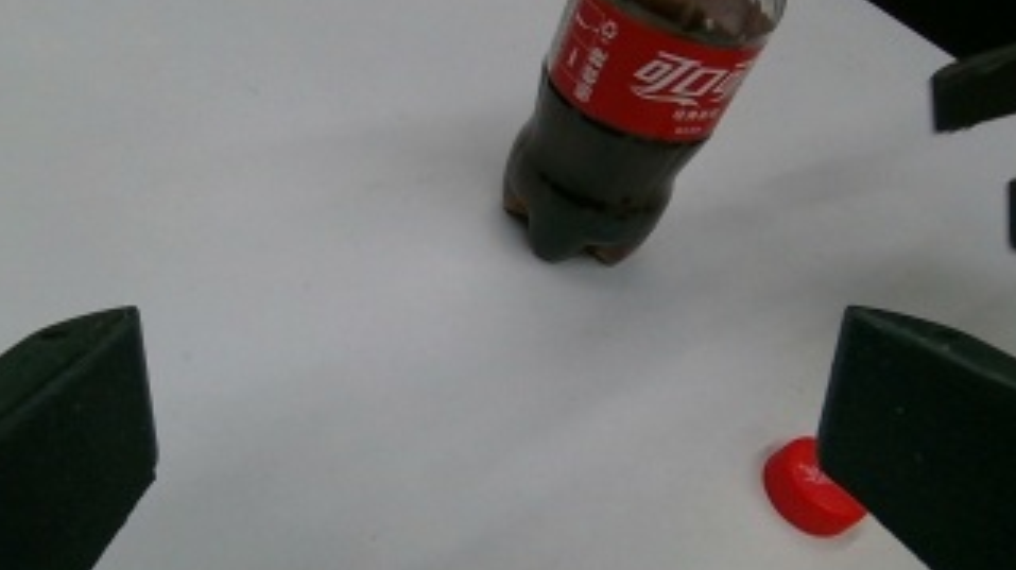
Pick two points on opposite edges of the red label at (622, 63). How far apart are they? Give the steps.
Physical span ~ 5.4 cm
Endpoints: (558, 41), (727, 100)
Span in the image = sqrt((727 - 558)**2 + (100 - 41)**2) = 179 px
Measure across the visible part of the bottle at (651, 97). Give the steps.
Physical span ~ 5.6 cm
Endpoints: (549, 59), (716, 121)
Span in the image = sqrt((716 - 549)**2 + (121 - 59)**2) = 178 px
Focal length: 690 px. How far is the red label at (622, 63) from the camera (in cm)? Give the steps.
Distance = focal length * physical span / span in the image = 690 * 5.4 / 179 = 20.8 cm
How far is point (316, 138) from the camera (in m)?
0.284
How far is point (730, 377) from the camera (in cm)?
25.1
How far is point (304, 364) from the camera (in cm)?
21.6
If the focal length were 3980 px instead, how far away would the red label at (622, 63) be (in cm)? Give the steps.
Distance = focal length * physical span / span in the image = 3980 * 5.4 / 179 = 120.1 cm
